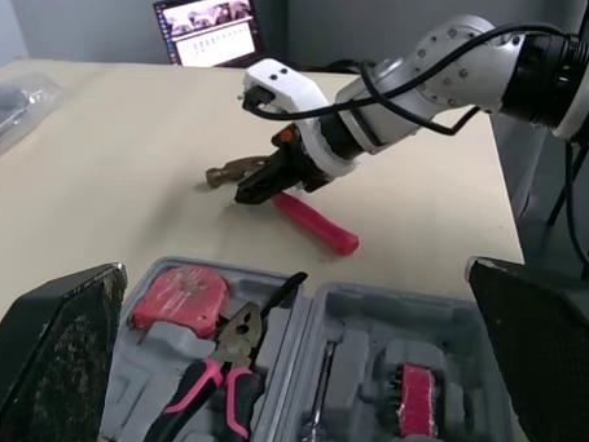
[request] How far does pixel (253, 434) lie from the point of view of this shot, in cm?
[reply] 26.3 cm, roughly.
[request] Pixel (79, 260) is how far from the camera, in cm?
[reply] 39.9 cm, roughly.
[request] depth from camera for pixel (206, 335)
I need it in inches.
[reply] 12.9 in, roughly.
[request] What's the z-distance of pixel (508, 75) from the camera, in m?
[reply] Close to 0.329 m.
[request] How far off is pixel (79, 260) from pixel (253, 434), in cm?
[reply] It's about 21.9 cm.
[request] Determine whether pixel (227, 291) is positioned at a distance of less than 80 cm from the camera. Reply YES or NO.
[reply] YES
